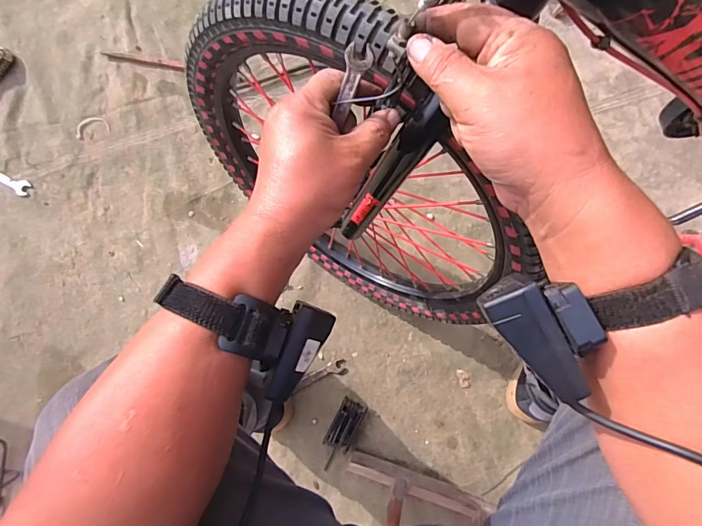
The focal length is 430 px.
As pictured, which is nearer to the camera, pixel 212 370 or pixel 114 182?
pixel 212 370

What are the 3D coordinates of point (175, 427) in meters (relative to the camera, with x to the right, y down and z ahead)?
(-0.096, 0.090, 0.241)

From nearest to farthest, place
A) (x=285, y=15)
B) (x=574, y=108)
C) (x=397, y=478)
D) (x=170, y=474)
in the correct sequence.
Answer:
(x=574, y=108) → (x=170, y=474) → (x=285, y=15) → (x=397, y=478)

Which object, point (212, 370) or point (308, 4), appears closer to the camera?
point (212, 370)

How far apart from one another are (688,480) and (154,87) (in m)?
0.930

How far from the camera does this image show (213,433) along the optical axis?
0.846 ft

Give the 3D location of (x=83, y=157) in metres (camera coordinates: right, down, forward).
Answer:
(-0.494, -0.195, 0.814)

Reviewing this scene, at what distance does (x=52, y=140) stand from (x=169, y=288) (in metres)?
0.735

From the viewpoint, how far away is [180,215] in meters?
0.805

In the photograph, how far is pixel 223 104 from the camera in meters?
0.550

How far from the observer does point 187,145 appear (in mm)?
819

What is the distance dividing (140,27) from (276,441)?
0.812m

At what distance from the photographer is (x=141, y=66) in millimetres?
832

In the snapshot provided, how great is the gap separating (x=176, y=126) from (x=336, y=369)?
53.9 cm

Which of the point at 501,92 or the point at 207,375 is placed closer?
the point at 501,92

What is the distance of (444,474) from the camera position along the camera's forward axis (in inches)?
29.27

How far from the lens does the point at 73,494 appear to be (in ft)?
0.699

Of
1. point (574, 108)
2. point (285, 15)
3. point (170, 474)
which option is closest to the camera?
point (574, 108)

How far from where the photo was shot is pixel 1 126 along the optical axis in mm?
812

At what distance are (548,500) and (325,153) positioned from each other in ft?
1.097

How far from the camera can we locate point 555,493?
355 mm

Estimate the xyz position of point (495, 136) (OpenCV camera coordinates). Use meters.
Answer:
(0.073, -0.064, 0.215)

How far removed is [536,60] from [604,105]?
29.48 inches
